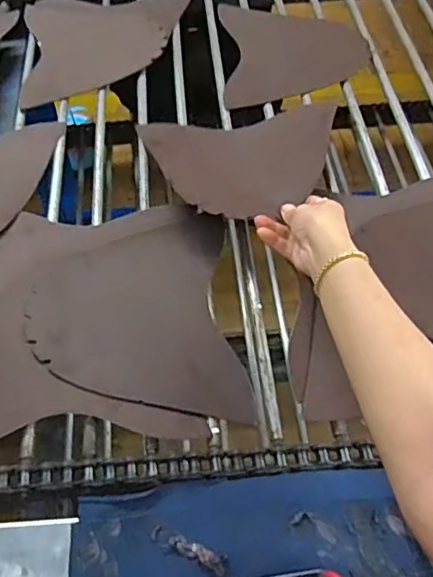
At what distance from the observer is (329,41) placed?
869 mm

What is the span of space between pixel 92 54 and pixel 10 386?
1.794ft

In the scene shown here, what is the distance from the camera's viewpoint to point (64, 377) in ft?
1.773

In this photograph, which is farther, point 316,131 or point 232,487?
point 316,131

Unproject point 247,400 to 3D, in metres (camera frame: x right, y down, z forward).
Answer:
(0.028, 0.105, 0.534)

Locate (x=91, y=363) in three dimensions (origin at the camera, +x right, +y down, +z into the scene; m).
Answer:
(-0.125, 0.074, 0.554)

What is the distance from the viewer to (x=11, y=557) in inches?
17.40

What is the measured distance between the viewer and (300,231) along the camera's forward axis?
0.541 meters

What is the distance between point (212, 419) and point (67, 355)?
0.158 m

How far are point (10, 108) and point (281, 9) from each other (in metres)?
0.465

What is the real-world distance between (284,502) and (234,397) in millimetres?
107

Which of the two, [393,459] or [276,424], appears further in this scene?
[276,424]

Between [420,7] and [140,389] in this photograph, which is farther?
[420,7]

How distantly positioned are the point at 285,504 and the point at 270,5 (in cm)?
79.5

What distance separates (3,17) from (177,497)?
2.606ft

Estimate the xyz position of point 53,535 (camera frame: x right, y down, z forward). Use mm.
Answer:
(-131, 198, 447)

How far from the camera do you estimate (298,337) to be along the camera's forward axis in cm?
57.3

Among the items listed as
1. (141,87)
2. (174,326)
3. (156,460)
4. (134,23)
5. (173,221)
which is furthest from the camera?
(134,23)

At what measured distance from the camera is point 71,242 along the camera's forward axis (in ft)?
2.080

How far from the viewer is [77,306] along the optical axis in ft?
1.930

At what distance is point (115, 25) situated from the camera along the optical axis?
882 mm

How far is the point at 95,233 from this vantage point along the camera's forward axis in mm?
643

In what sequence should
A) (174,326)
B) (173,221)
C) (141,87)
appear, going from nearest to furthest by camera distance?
(174,326), (173,221), (141,87)
